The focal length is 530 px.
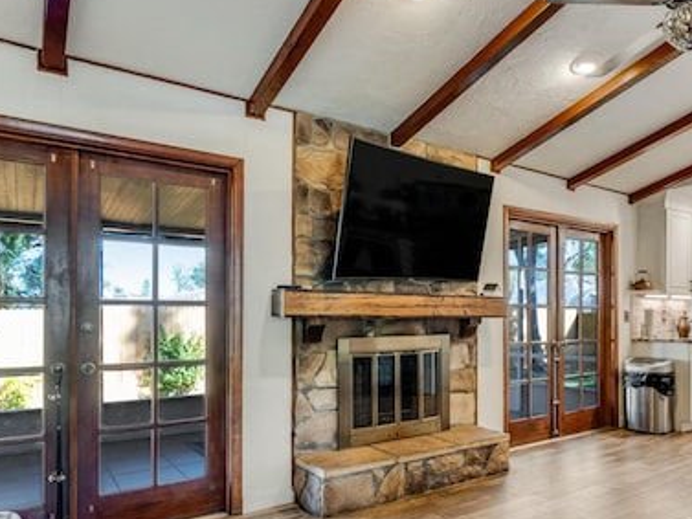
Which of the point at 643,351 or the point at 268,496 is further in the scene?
the point at 643,351

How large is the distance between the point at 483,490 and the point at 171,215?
8.84ft

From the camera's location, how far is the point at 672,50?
10.5ft

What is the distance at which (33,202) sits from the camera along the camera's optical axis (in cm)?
308

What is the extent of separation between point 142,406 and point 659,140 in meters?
4.54

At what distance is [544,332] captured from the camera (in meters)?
4.93

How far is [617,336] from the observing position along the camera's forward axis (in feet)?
17.5

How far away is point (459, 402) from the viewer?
4235 millimetres

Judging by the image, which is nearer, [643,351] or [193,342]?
[193,342]

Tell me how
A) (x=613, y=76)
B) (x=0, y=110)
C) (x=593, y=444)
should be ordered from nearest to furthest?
1. (x=0, y=110)
2. (x=613, y=76)
3. (x=593, y=444)

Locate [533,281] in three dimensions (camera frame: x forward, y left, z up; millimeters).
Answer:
(4908, -1818, -215)

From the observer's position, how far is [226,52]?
3179 millimetres

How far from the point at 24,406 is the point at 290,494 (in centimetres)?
155

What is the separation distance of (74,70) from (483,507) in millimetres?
3400

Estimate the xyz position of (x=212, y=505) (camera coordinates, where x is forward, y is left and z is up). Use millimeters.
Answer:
(3303, 798, -1515)

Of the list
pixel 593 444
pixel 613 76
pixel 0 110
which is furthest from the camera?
pixel 593 444

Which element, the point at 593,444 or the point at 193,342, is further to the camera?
the point at 593,444

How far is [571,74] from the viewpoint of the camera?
3546 mm

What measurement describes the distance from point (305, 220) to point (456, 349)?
1.66m

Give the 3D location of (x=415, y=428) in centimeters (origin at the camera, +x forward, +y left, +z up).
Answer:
(398, -55, -131)

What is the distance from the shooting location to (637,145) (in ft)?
15.1

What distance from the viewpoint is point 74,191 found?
10.3ft

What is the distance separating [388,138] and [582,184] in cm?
228
